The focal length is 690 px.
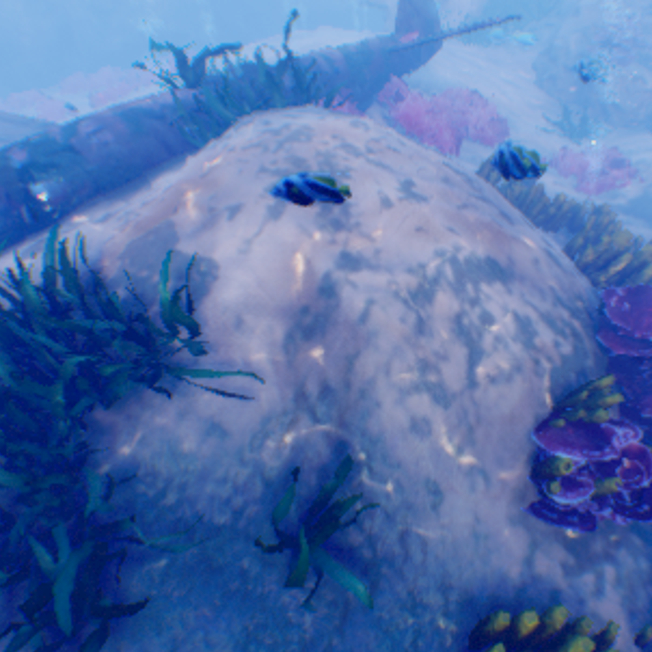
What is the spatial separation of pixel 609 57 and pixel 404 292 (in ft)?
50.4

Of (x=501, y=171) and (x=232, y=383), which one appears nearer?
(x=232, y=383)

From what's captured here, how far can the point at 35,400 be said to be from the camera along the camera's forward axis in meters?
5.71

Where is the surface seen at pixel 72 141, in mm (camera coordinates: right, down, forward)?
(-3019, -2270, 9135)

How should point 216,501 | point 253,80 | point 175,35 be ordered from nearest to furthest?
point 216,501 < point 253,80 < point 175,35

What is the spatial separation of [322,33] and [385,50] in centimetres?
774

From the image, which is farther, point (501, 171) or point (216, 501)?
point (501, 171)

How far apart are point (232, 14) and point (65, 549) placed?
27.0m

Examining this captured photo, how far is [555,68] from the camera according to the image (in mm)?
19831

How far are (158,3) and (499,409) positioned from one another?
84.7 feet

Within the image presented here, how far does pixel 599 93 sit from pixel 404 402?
1631 centimetres

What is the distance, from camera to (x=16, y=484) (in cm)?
519

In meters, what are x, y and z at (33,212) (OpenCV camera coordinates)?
(-2.85, -1.13, 7.50)

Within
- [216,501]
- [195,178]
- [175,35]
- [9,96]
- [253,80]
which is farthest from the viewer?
[175,35]

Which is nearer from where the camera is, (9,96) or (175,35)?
(9,96)

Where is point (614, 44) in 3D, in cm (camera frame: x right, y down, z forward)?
(798, -775, 1808)

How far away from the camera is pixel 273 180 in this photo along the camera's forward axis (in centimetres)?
684

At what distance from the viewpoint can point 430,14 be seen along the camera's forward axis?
15580 millimetres

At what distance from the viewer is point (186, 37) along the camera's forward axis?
28050mm

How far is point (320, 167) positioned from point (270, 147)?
59 centimetres

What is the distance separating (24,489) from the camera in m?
5.23

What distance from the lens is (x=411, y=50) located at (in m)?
14.8

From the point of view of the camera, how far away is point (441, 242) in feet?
21.6
